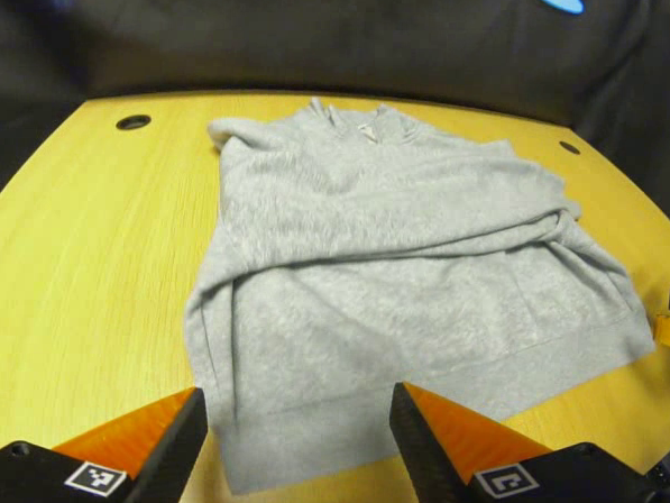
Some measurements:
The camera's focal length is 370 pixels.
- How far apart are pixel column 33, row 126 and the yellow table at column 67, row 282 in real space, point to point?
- 43.4cm
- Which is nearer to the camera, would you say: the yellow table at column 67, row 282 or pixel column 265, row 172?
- the yellow table at column 67, row 282
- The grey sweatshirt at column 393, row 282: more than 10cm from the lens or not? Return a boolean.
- true
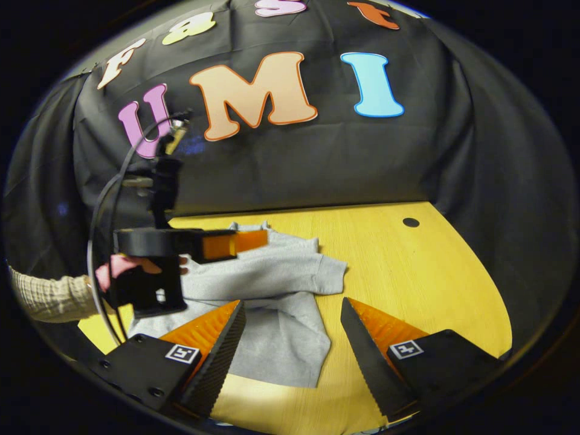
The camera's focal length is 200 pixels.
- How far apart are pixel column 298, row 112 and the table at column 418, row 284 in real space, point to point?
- 60.5cm
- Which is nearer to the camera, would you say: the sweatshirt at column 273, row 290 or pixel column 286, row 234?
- the sweatshirt at column 273, row 290
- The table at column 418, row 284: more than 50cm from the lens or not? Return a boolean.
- false
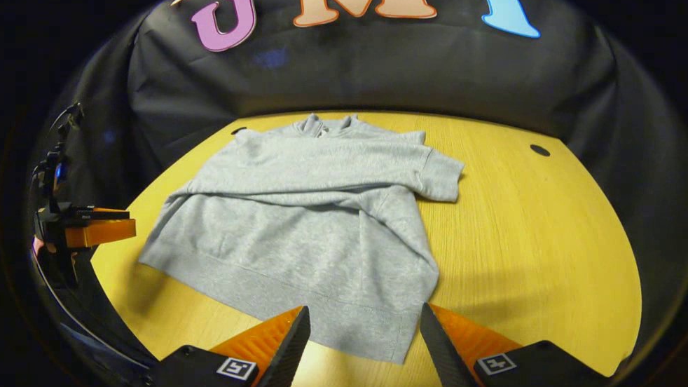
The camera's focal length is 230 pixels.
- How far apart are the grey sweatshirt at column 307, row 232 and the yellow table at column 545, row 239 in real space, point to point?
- 31.7cm
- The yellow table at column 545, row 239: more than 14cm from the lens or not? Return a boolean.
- true
